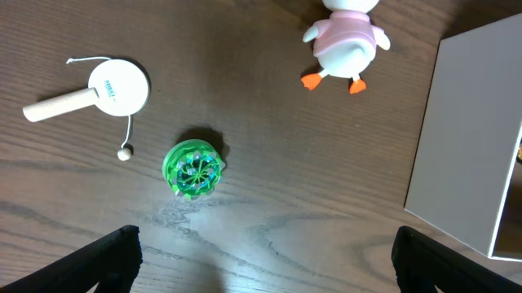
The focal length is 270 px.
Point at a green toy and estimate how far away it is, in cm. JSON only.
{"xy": [192, 162], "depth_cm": 22.8}
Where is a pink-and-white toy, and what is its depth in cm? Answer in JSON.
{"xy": [347, 37], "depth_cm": 21.8}
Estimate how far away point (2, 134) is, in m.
0.24
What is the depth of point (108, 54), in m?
0.24
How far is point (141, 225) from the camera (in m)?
0.27
